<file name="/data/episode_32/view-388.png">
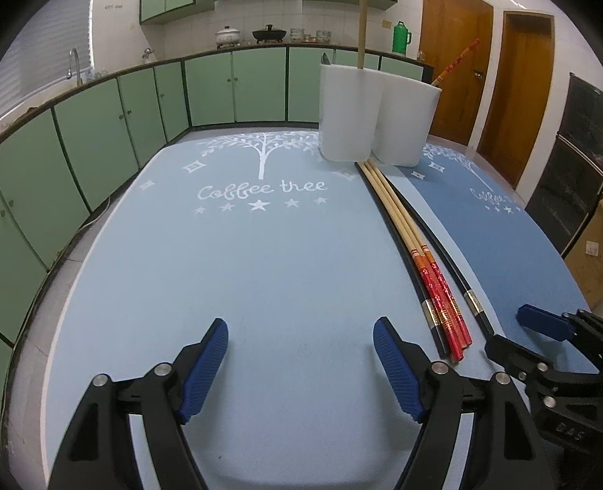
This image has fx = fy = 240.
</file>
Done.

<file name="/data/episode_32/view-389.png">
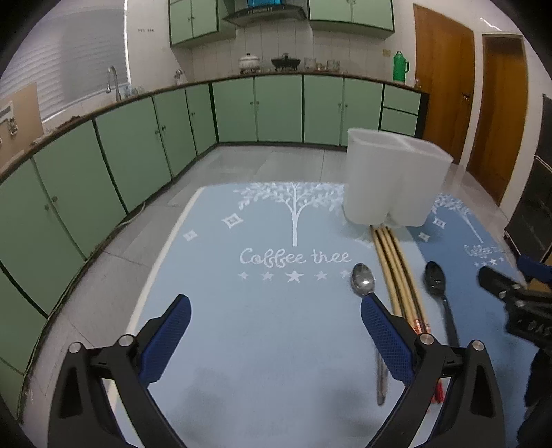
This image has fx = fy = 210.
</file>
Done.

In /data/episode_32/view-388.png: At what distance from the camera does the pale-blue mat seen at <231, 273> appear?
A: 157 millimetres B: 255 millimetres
A
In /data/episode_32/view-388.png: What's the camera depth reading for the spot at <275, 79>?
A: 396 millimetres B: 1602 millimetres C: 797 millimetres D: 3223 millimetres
B
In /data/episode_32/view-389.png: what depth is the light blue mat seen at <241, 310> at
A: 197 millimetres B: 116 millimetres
A
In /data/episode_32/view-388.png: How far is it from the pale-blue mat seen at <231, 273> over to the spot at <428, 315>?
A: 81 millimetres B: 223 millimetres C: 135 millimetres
C
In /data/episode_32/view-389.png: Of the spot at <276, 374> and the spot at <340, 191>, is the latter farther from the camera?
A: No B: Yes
B
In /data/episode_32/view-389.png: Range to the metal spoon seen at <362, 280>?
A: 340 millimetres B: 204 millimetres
B
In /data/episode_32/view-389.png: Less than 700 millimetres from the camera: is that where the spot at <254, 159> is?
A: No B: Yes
A
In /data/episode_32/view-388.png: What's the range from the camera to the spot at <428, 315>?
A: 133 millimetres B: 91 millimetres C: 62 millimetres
A
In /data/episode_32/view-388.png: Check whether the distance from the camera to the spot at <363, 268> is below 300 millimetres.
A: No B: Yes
B
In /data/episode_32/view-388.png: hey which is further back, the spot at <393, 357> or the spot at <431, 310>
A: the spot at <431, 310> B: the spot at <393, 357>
A
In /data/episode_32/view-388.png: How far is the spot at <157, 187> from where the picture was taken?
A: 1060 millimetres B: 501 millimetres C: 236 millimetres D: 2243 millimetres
C
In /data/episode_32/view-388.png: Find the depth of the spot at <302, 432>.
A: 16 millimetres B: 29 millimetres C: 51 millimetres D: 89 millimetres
D
